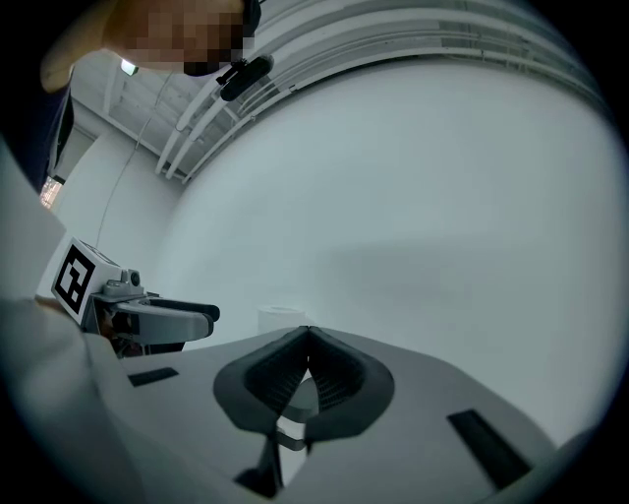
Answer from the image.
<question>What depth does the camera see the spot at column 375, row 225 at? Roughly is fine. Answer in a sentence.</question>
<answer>In camera coordinates, the spot at column 375, row 225 has a depth of 23 centimeters.</answer>
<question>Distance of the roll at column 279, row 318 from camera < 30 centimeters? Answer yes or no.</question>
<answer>yes</answer>
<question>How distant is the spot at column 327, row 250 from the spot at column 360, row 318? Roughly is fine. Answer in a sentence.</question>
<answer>Between the spot at column 360, row 318 and the spot at column 327, row 250, the distance is 12 centimeters.</answer>
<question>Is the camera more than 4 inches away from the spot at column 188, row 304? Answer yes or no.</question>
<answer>yes</answer>
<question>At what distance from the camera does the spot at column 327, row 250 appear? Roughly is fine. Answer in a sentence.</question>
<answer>The range from the camera to the spot at column 327, row 250 is 26 centimeters.</answer>
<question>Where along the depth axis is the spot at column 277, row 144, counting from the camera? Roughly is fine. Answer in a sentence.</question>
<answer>The camera sees the spot at column 277, row 144 at a depth of 54 centimeters.</answer>
